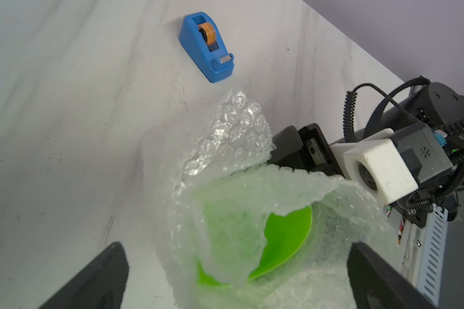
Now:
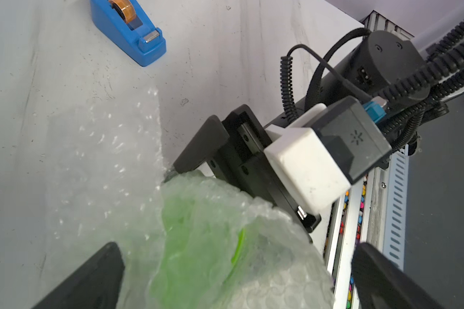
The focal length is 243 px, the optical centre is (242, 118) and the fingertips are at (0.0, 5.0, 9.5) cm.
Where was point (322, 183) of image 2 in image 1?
[396, 180]
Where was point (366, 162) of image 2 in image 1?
[431, 171]
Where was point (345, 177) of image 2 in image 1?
[414, 180]
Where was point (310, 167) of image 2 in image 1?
[388, 166]
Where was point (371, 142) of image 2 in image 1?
[436, 158]
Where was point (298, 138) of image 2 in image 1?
[379, 144]
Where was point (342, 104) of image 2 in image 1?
[414, 126]
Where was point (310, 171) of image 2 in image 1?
[388, 169]
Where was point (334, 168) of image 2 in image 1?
[406, 171]
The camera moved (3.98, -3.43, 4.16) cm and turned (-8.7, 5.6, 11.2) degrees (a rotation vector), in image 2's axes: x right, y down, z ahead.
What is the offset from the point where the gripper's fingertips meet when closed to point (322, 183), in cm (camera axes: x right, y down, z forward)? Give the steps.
Match in image 1: (396, 180)
Lens distortion: small
Corrected for the turn = (396, 180) rotated by (8.7, -5.6, -11.2) degrees = (367, 113)
Parallax in y = 113 - 183 = -70 px
Pixels from centre = 113 - 118 = -5 px
Depth = (focal length * move down - pixels from centre * move ahead) / parallax = (243 * (-3.43) - (-5) * 4.16) / (-70) = (-833.49 - (-20.8)) / (-70) = -812.69 / (-70) = 11.6 cm
Right of the camera ≈ 3.8 cm
Down from the camera ≈ 2.9 cm
Offset = (right, down, depth) - fingertips = (3.8, 2.9, 11.6) - (0.0, 5.0, 9.5) = (3.8, -2.1, 2.1) cm
Is that point where the fingertips would close? no
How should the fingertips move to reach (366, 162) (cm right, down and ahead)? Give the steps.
Match in image 1: (431, 171)
Lens distortion: small
Corrected for the turn = (431, 171) rotated by (8.7, -5.6, -11.2) degrees = (397, 99)
Parallax in y = 99 - 162 = -63 px
Pixels from centre = 99 - 118 = -19 px
Depth = (focal length * move down - pixels from centre * move ahead) / parallax = (243 * (-3.43) - (-19) * 4.16) / (-63) = (-833.49 - (-79.04)) / (-63) = -754.45 / (-63) = 12.0 cm
Right of the camera ≈ 6.1 cm
Down from the camera ≈ 2.0 cm
Offset = (right, down, depth) - fingertips = (6.1, 2.0, 12.0) - (0.0, 5.0, 9.5) = (6.1, -3.0, 2.5) cm
Is that point where the fingertips would close? no
